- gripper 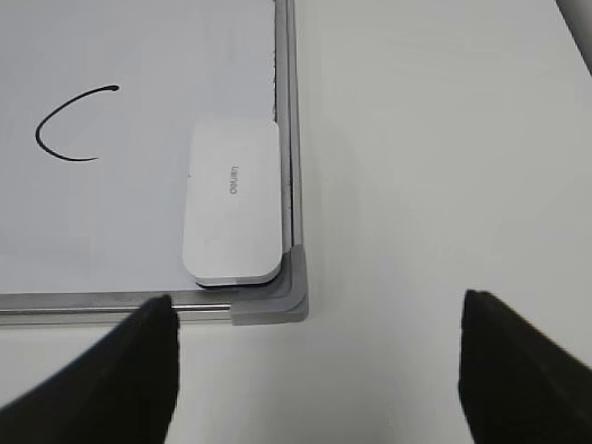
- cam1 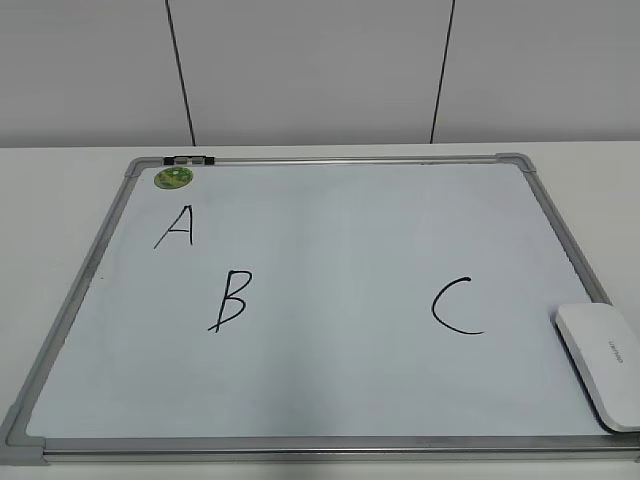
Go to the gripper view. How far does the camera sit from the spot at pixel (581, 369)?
Approximately 3.4 inches

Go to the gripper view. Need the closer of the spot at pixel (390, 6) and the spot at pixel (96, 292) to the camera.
The spot at pixel (96, 292)

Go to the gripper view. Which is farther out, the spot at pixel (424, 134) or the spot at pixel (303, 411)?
The spot at pixel (424, 134)

